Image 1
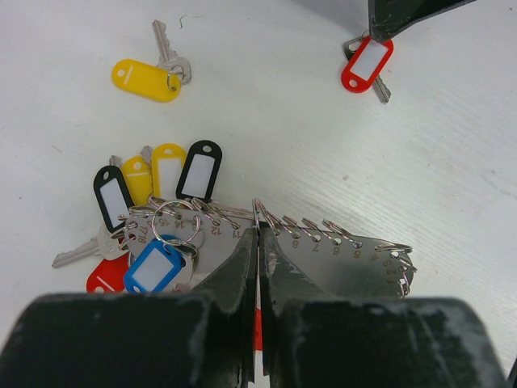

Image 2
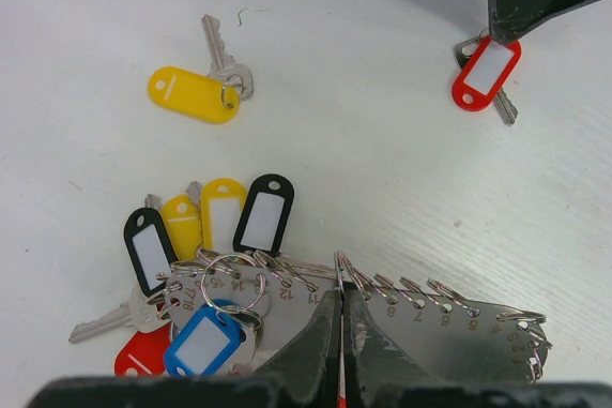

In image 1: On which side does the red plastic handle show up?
Right

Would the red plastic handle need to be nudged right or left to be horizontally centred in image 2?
Left

